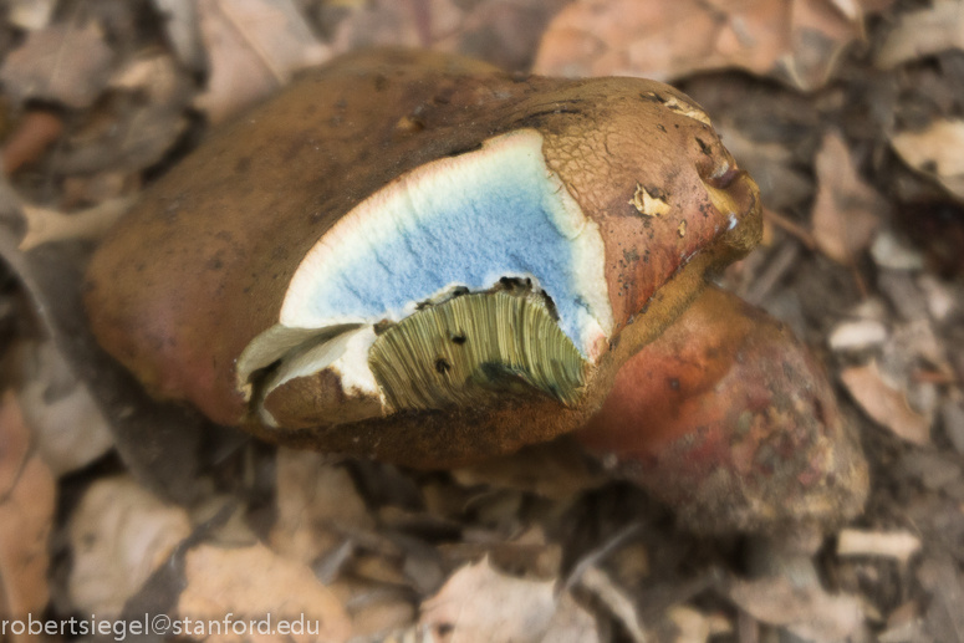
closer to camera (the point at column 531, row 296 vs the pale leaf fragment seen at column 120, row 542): point at column 531, row 296
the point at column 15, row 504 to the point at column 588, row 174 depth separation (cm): 5
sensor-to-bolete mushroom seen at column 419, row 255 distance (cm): 13
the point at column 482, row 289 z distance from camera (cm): 13
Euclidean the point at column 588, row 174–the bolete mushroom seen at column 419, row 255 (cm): 3
